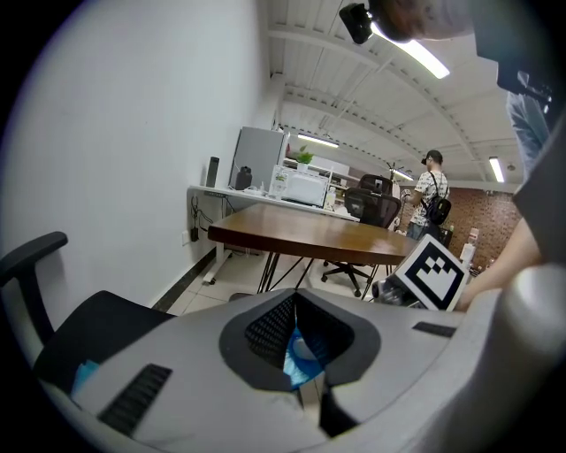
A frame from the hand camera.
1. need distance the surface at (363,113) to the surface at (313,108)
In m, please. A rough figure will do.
about 1.02 metres
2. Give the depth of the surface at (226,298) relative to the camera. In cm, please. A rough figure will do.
about 83 centimetres
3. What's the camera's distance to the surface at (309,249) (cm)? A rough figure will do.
about 24 centimetres
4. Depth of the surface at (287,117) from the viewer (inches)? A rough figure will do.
about 113 inches
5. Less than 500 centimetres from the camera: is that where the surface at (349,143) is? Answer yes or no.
yes
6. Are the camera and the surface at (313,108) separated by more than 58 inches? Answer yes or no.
yes
